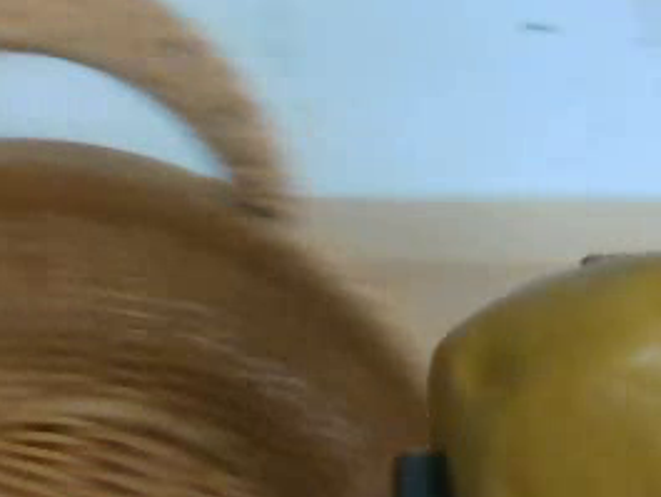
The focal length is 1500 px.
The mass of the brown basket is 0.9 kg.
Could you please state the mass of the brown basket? The mass of the brown basket is 0.9 kg.
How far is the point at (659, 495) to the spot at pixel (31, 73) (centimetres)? 38 cm
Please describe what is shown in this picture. The picture is a blurry close-up of a brown basket with a handle on the left and a smooth, yellowish-green object on the right, with a pale surface behind them.
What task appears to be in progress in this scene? The gripper appears to be moving an item near a basket, possibly to place it inside or take it out.
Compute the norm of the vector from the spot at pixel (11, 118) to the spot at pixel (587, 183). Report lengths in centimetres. 18 cm
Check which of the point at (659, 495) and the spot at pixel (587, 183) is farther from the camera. The spot at pixel (587, 183)
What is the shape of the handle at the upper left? A curved arch
